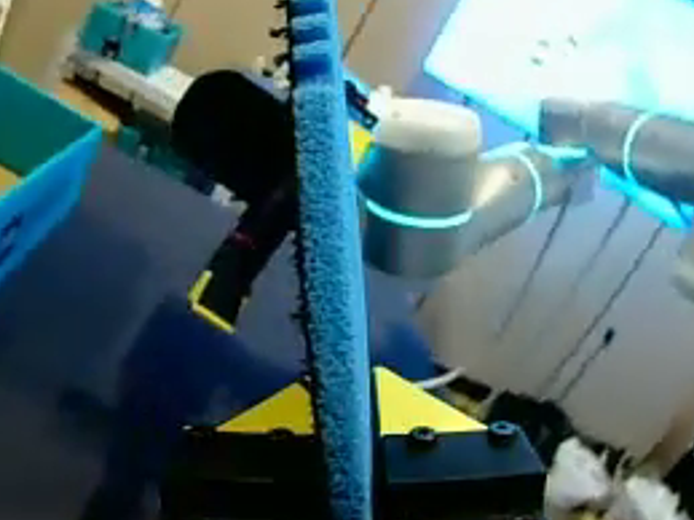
Find the depth of the insole at (322, 199). (Unit: centimeters)
Answer:
Approximately 6 cm
What's the depth of pixel (542, 280) in this frame (centimeters)?
Answer:
Approximately 242 cm
Depth reading at pixel (81, 57) (centimeters)?
Answer:
Approximately 168 cm
Report the depth value at pixel (132, 457). (Unit: centimeters)
Answer:
Approximately 48 cm
